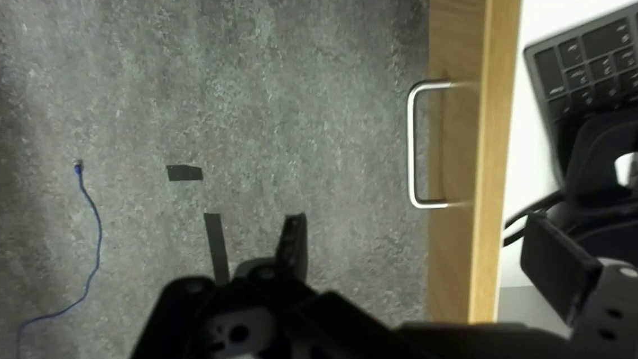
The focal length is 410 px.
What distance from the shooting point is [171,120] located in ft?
3.74

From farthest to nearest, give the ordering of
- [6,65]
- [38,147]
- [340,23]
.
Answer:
[38,147] > [6,65] > [340,23]

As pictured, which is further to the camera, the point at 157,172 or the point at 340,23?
the point at 157,172

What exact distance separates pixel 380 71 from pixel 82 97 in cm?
79.7

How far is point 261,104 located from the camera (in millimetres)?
1104

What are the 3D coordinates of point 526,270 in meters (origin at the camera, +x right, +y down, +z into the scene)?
(0.080, 0.035, 0.155)

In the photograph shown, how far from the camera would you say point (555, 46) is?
0.32m

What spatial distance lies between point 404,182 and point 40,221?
1117 mm

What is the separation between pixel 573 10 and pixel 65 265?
1.53 metres

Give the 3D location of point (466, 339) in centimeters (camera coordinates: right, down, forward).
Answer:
(3.3, 3.6, 9.1)

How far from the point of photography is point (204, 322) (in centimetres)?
9.8

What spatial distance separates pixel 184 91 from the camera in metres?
1.10

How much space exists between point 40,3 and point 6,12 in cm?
9.2

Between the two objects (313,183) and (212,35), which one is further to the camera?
(313,183)

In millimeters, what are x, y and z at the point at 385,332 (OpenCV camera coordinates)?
(14, 32, 86)

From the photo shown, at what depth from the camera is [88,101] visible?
44.58 inches

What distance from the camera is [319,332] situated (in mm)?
86

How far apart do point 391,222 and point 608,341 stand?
1160 mm

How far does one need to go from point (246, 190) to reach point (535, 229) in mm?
1107

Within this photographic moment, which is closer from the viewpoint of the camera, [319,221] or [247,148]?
[247,148]

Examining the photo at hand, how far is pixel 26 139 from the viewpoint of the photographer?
46.79 inches

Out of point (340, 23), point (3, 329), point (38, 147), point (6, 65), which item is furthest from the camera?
point (3, 329)

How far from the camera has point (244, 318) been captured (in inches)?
4.47
